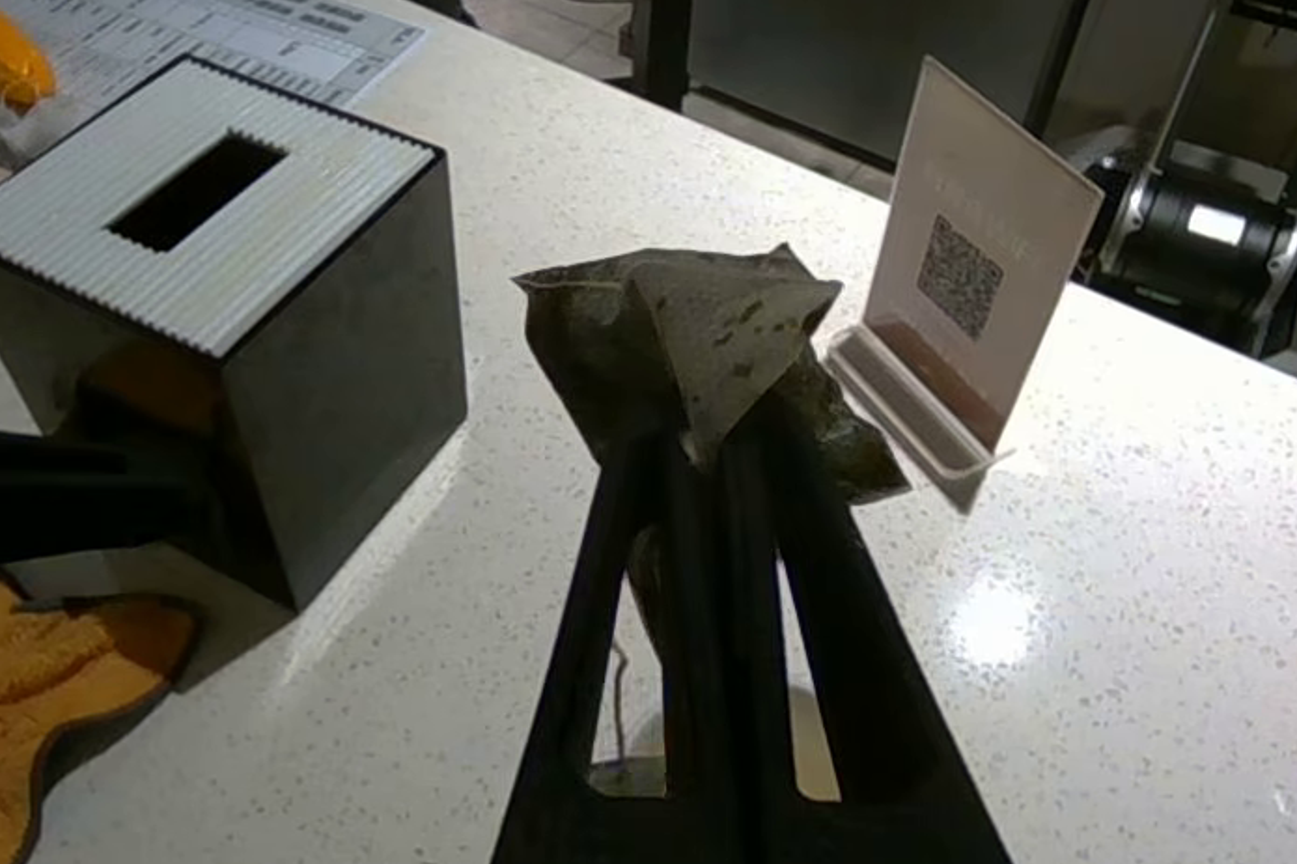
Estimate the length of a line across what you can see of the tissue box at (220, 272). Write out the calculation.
True span ≈ 19.4 cm
Opposite edges: (66, 138), (430, 455)
Apparent span = √((430 − 66)² + (455 − 138)²) = 483 px
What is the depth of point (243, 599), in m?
0.509
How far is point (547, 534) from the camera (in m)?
0.531
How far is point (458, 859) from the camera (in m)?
0.439
